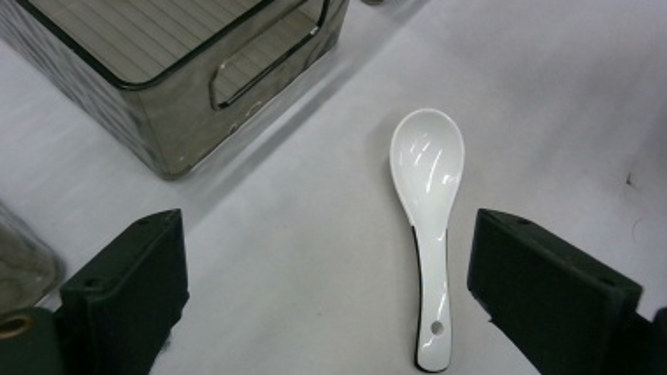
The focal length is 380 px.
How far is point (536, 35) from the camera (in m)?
0.280
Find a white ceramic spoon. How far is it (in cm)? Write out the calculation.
Position in the image: (429, 223)
Edge pixels: (427, 109), (427, 370)
Size in the image = 370 - 109 = 261 px
Physical size ≈ 13.4 cm
Distance = focal length · physical size / size in the image = 380 · 13.4 / 261 = 19.5 cm
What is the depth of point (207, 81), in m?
0.159
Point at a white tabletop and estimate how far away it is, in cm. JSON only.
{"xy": [295, 281], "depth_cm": 18.8}
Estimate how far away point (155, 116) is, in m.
0.148
